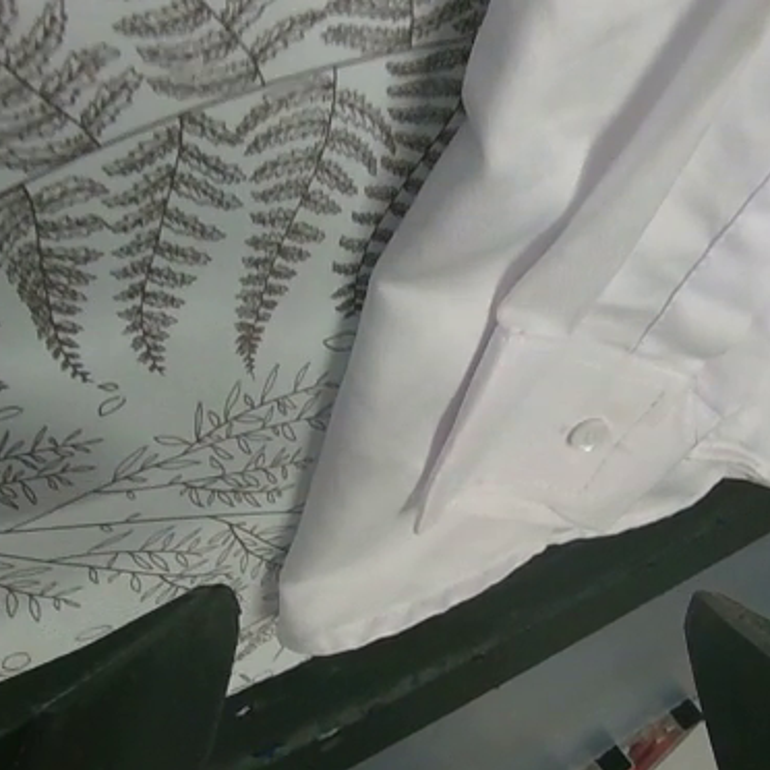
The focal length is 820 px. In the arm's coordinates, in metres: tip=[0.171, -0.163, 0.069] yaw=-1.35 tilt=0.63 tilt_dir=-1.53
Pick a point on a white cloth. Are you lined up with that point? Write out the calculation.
White cloth: pixel (692, 201)
Where the gripper would land if lowered vertically: (310, 413)
Error right in the image ≈ 0.092 m
Error up in the image ≈ 0.022 m
Image right, in the arm's axes = (cos(yaw), sin(yaw)) = (cos(-1.35), sin(-1.35)) = (0.219, -0.976)
Image up, in the arm's axes = (-sin(yaw), cos(yaw)) = (0.976, 0.219)
Move = error right × image right + error up × image up = 0.092 × (0.219, -0.976) + 0.022 × (0.976, 0.219) = (0.042, -0.085) m
New position = tip + move = (0.171, -0.163) + (0.042, -0.085) = (0.213, -0.248) m
Length of the move = √(0.042² + (-0.085)²) = 0.095 m
Lined up (within 0.02 m)? 0.095 ≥ 0.02, so no
